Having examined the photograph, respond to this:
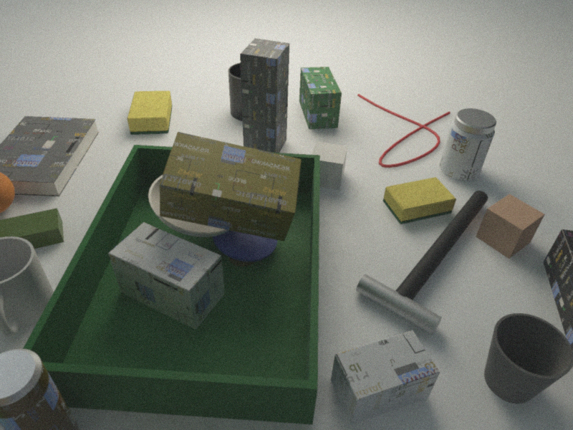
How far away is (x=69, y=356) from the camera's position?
1.828 ft

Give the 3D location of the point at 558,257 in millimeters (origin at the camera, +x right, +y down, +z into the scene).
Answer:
(373, 58, 651)

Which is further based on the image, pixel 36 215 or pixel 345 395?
pixel 36 215

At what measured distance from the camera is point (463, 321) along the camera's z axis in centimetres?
61.4

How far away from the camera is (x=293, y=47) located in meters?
1.267

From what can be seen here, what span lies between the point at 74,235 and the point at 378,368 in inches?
19.07

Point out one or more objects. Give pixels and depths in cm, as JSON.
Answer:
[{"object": "jar", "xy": [468, 144], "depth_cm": 78.8}, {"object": "box", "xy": [265, 94], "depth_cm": 79.4}]

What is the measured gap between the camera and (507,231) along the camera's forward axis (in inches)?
26.90

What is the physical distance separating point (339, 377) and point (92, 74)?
3.087 ft

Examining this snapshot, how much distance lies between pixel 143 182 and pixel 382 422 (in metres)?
0.526

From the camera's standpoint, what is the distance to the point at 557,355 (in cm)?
51.6

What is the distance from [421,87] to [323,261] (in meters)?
0.618

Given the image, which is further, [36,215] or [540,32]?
[540,32]

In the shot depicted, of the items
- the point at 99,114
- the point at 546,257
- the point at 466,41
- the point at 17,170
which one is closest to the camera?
the point at 546,257

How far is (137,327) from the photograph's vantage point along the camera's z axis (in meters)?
0.590

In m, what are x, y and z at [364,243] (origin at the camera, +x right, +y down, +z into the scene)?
(0.117, 0.043, 0.717)

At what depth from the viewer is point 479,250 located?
71.3 centimetres

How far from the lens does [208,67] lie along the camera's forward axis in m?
1.160
